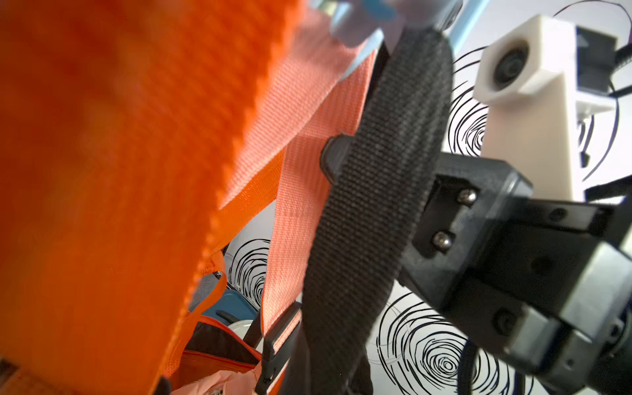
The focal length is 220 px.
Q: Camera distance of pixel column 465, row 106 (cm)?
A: Depth: 44.5cm.
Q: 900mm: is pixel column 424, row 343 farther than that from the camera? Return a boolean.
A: false
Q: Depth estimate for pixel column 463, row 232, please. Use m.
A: About 0.089m.
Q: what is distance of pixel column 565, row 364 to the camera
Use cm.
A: 6.7cm or so.
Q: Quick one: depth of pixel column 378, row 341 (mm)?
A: Pixel column 378, row 341 sits about 571mm away.
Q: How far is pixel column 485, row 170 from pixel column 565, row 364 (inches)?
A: Roughly 2.5in.
